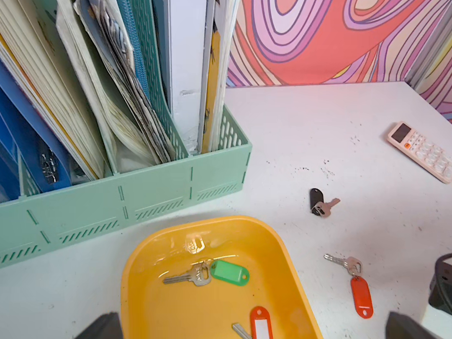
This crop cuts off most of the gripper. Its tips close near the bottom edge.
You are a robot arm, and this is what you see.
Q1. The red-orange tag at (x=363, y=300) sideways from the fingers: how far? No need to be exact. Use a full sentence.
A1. The horizontal offset in the image from the tool tip to the red-orange tag at (x=363, y=300) is 14 cm to the right.

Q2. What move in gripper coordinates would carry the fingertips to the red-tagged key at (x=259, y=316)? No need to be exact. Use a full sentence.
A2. It's 1 cm to the right, 19 cm down and 15 cm forward in the gripper's frame.

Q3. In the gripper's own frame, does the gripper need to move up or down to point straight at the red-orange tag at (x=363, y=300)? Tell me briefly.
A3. It's down.

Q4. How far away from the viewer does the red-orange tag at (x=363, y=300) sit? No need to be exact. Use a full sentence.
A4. From the viewpoint of this photo, the red-orange tag at (x=363, y=300) is 35 cm away.

